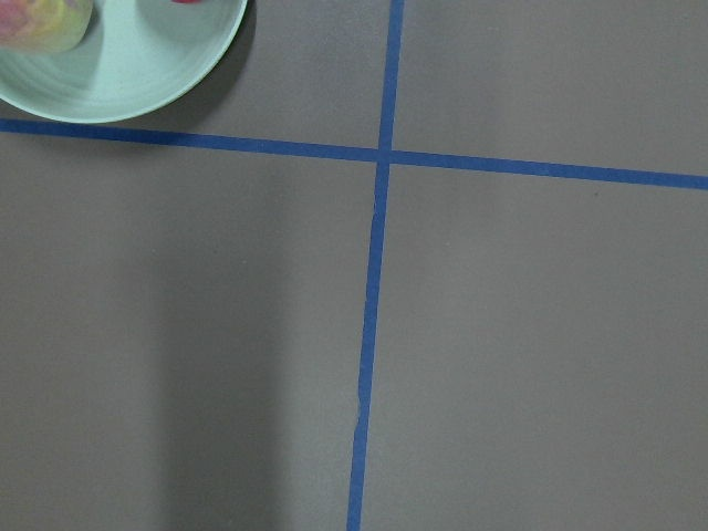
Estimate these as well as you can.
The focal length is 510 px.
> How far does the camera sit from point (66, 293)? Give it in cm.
38.5
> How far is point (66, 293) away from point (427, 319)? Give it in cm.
27.4
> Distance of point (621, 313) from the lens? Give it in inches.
15.5
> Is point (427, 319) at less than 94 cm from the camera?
yes
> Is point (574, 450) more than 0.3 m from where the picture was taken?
yes
